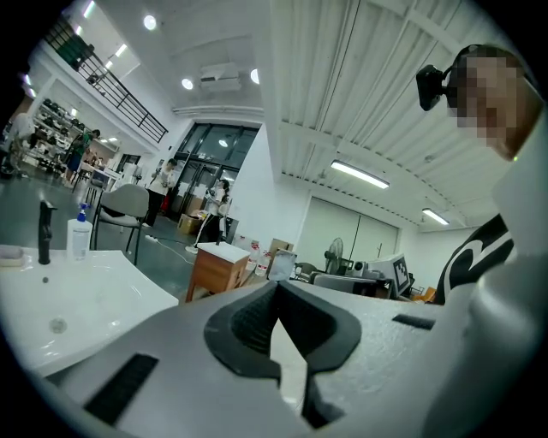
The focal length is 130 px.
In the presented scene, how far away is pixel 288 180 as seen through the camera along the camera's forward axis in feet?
12.638

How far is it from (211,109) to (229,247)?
585.0 cm

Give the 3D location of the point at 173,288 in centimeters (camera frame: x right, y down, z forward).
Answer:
(-96.7, 68.3, 94.8)

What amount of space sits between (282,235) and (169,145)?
592.8 centimetres

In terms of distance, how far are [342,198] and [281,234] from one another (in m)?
2.193

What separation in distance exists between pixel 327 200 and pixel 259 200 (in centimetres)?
203.4

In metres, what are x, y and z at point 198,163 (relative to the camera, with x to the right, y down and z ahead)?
(-2.994, -2.074, 4.397)

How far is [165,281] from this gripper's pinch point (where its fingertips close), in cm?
151.8

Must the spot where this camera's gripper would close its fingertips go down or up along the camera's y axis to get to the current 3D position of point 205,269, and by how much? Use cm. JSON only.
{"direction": "down", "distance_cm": 44.6}

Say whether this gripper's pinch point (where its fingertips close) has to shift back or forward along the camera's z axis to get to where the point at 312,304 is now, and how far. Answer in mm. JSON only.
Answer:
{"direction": "back", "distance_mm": 43}

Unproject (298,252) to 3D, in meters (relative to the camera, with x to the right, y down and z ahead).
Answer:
(0.649, 1.009, 3.536)

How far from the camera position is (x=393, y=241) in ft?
11.452

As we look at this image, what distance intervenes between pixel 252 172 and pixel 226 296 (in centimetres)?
415.6

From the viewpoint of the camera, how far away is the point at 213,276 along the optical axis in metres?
1.076

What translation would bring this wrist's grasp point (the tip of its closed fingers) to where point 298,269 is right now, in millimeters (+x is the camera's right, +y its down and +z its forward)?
(597, 1315, 3120)

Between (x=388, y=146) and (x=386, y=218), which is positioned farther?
(x=386, y=218)

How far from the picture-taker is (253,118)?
4.251 meters

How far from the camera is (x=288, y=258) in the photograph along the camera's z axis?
3009 mm

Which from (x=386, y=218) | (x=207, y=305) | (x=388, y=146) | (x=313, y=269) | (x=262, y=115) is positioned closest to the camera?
(x=207, y=305)

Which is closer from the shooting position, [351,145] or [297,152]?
[351,145]

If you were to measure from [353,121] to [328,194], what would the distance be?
8.213 feet

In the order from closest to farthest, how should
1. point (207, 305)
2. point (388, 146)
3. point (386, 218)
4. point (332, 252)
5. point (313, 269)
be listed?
point (207, 305) → point (388, 146) → point (332, 252) → point (313, 269) → point (386, 218)

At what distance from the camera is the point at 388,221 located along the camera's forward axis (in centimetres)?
356.6

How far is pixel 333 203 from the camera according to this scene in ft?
12.351

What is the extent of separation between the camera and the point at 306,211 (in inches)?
145.20

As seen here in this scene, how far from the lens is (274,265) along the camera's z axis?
2997 mm
